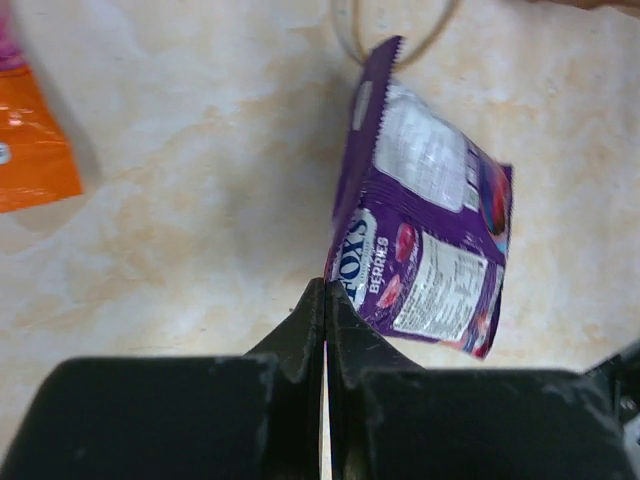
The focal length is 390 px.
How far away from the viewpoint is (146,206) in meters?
0.178

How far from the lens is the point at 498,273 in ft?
0.716

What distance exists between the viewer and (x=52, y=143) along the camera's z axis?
14.7 cm

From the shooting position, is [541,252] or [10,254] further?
[541,252]

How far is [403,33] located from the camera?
222 millimetres

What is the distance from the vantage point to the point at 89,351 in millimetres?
178

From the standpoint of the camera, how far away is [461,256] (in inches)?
7.66

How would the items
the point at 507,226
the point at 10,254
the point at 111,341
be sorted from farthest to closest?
1. the point at 507,226
2. the point at 111,341
3. the point at 10,254

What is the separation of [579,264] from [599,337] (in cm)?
9.4

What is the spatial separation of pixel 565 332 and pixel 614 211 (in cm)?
11.9

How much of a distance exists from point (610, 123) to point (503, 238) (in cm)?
19.8

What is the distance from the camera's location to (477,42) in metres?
0.247

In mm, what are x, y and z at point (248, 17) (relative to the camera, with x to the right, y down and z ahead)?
(-36, -105, 183)

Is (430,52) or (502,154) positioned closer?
(430,52)

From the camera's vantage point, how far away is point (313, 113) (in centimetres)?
20.6

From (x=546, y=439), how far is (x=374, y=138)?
134 millimetres

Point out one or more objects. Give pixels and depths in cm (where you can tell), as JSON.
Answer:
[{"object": "purple packet", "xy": [430, 250], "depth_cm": 18.0}, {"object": "string handle", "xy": [431, 37]}]

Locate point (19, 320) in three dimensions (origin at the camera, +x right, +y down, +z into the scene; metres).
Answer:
(-0.130, 0.034, 0.164)
